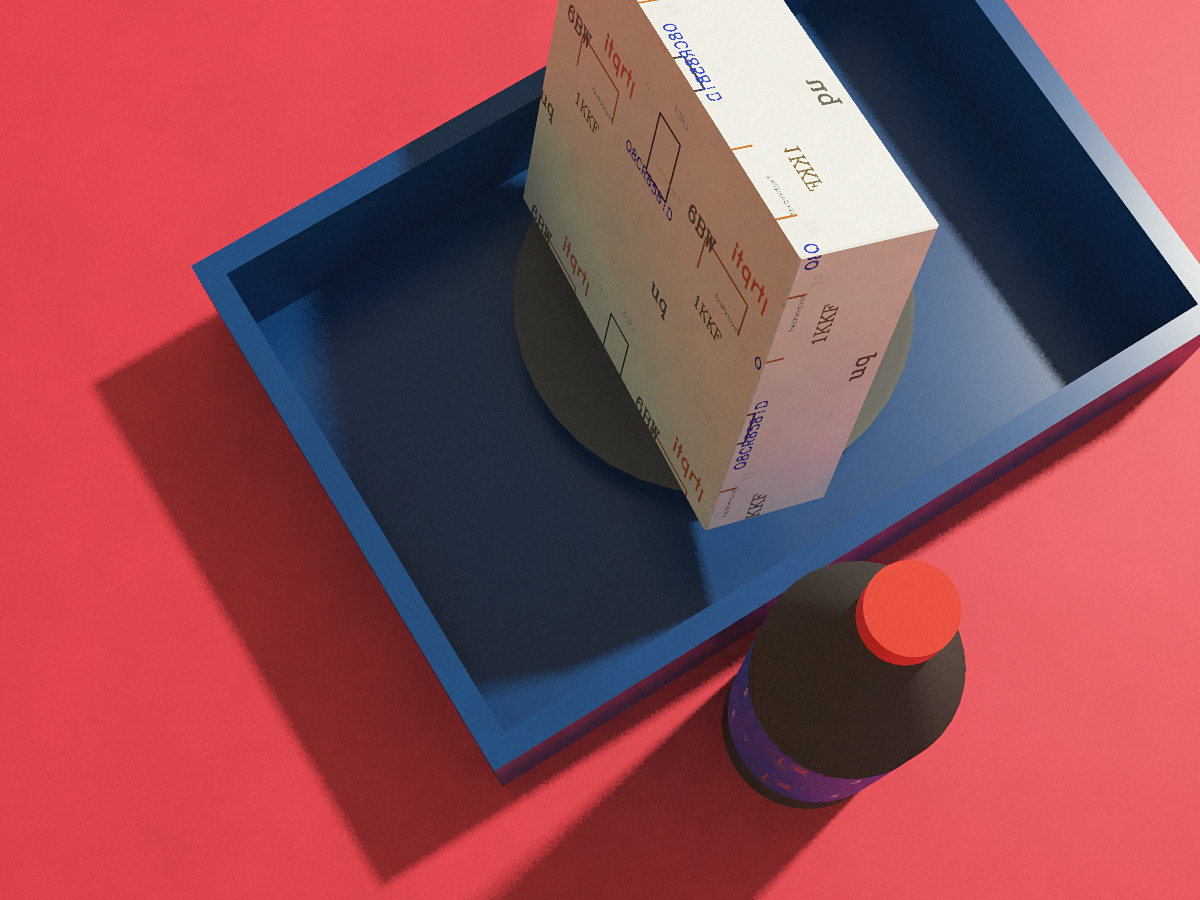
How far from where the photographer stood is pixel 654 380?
2.701 feet

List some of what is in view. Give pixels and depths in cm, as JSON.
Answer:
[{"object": "box", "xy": [724, 236], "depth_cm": 73.1}]

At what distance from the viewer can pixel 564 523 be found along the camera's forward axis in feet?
2.97

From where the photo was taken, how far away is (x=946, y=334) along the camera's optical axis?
3.046 feet

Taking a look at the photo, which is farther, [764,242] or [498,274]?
[498,274]

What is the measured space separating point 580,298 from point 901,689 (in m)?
0.29

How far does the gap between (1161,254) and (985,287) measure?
0.10 metres

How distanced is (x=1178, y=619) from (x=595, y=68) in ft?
1.21

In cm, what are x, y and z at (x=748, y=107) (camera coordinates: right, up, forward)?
(5.5, 12.7, 72.4)

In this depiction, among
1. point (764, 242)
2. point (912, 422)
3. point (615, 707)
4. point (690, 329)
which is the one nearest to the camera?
point (764, 242)

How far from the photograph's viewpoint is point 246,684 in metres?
0.89

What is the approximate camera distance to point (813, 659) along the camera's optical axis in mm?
667

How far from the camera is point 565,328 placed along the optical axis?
3.006ft

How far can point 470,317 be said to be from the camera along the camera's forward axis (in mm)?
929

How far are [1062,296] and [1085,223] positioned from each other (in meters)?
0.04

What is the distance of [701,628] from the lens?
81.9cm

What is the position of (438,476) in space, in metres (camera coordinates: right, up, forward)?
(-0.075, -0.012, 0.909)

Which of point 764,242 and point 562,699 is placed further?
point 562,699
